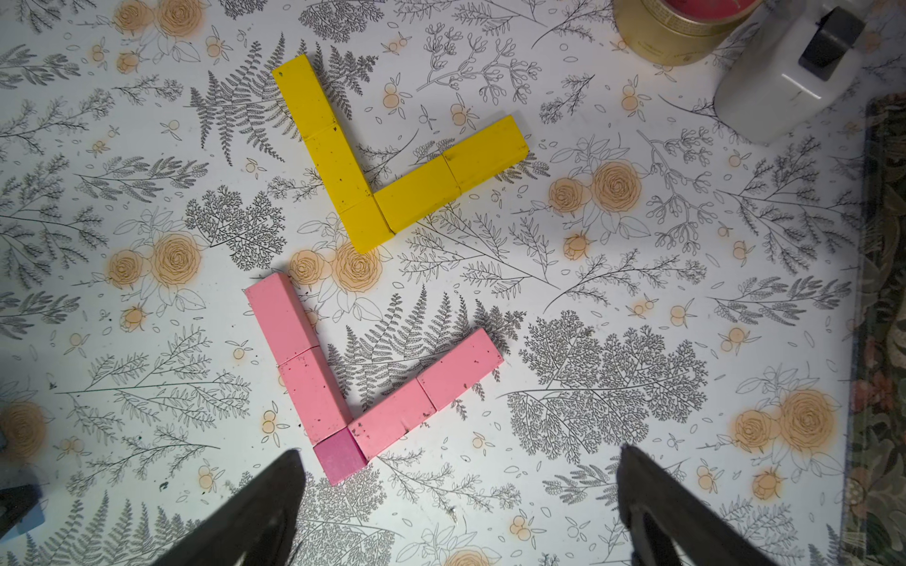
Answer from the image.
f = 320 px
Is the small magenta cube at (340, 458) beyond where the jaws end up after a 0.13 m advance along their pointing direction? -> no
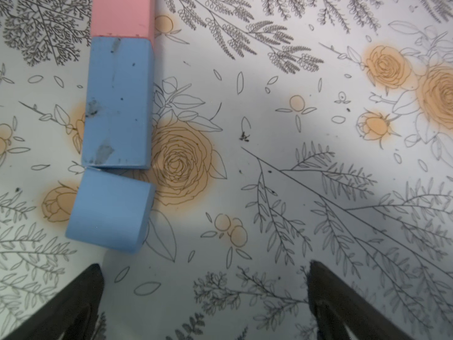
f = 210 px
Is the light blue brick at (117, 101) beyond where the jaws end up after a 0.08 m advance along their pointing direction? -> no
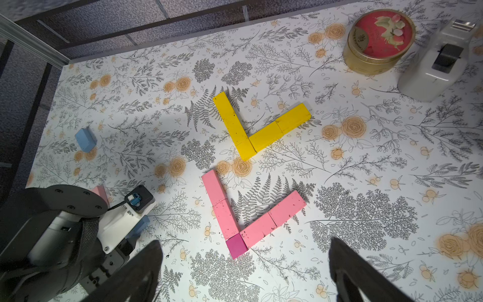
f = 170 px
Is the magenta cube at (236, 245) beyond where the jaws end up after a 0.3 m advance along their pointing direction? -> no
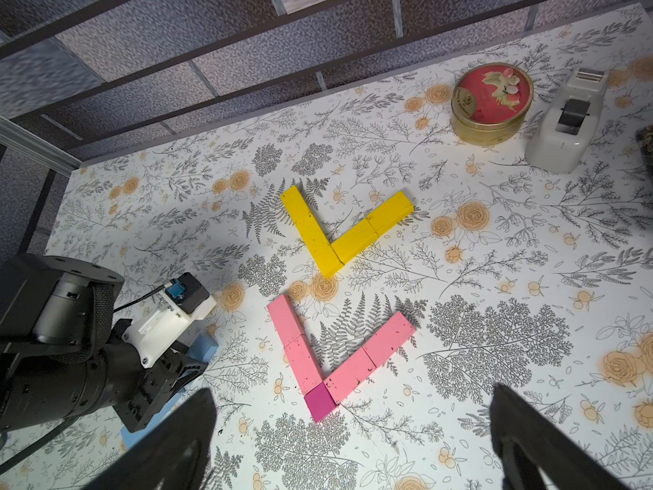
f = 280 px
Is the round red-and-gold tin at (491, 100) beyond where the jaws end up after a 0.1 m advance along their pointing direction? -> yes
